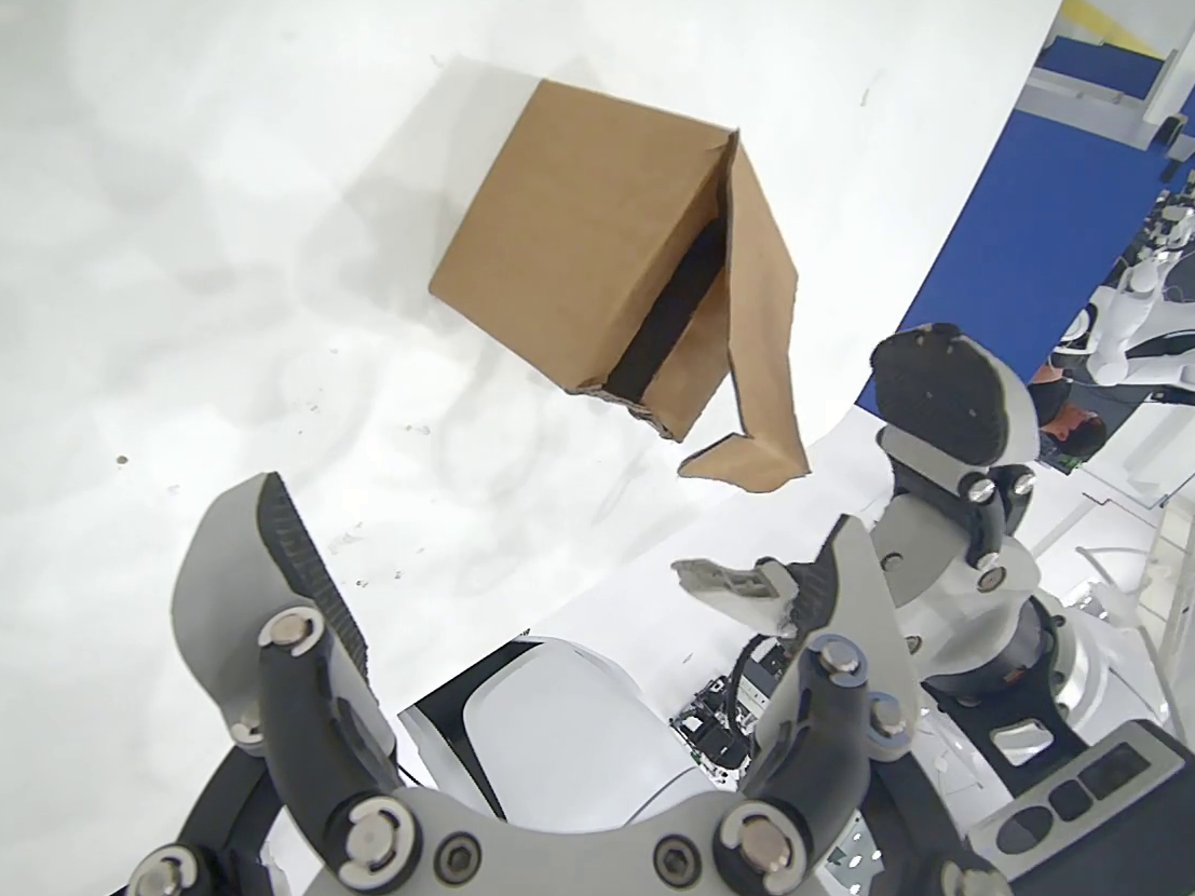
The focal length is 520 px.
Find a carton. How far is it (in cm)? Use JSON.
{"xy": [586, 239], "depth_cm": 15.6}
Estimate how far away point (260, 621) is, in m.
0.078
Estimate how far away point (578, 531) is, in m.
0.383
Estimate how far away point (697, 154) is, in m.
0.139
